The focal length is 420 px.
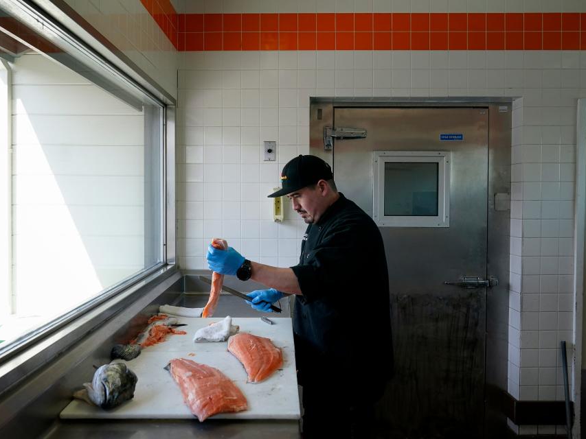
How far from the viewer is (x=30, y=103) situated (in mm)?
1862

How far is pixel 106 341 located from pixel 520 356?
8.93ft

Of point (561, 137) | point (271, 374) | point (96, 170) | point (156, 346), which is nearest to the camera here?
point (271, 374)

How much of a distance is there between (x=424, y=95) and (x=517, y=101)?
68 centimetres

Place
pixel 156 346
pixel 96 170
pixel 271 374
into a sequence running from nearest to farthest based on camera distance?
pixel 271 374 < pixel 156 346 < pixel 96 170

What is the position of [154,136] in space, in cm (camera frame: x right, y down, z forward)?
(-101, -60, 306)

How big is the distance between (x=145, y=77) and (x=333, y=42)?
1.37 meters

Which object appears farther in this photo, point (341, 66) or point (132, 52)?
point (341, 66)

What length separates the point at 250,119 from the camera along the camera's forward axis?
3.07 metres

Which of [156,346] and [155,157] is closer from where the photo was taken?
[156,346]

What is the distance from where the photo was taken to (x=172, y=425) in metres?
1.30

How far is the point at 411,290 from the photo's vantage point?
3.11 metres

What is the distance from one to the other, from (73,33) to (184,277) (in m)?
1.80

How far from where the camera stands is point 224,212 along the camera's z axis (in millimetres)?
3113

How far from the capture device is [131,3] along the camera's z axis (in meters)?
2.21

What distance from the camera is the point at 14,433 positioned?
44.1 inches

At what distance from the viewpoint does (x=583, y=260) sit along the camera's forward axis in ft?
9.73

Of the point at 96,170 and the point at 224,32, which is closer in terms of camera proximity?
the point at 96,170

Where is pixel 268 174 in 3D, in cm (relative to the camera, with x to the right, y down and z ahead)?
(-18, -33, 308)

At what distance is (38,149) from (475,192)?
9.13 feet

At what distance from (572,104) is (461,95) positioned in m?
0.78

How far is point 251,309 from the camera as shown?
2586 millimetres

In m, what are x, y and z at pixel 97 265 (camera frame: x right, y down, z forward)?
(-1.10, 0.26, 2.37)
